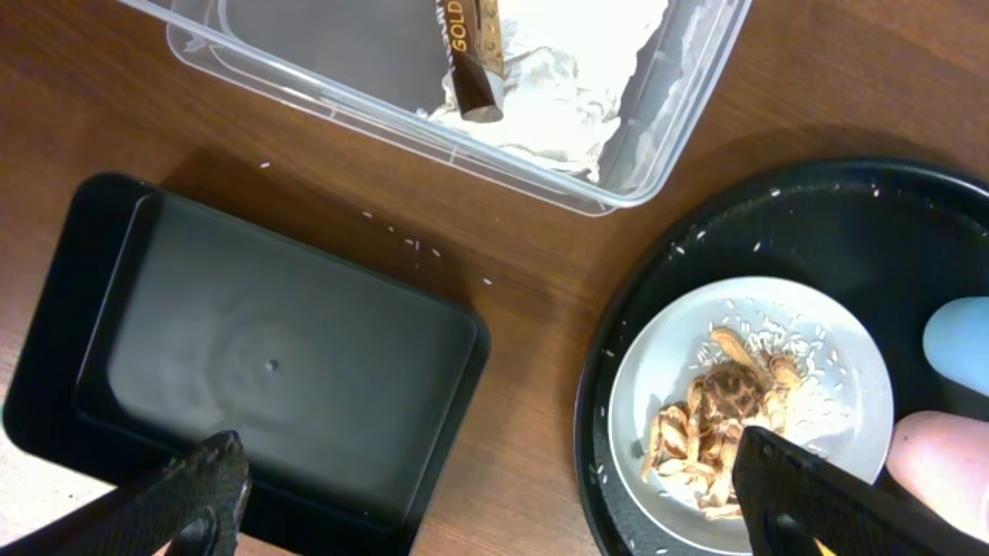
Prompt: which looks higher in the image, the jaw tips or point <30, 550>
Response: the jaw tips

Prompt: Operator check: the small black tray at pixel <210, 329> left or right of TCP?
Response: left

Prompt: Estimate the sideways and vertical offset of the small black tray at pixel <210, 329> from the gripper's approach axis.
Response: 19.9 centimetres to the left, 11.3 centimetres down

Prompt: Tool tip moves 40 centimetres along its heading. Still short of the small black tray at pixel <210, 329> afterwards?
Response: no

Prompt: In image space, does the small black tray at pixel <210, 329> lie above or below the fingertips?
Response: above

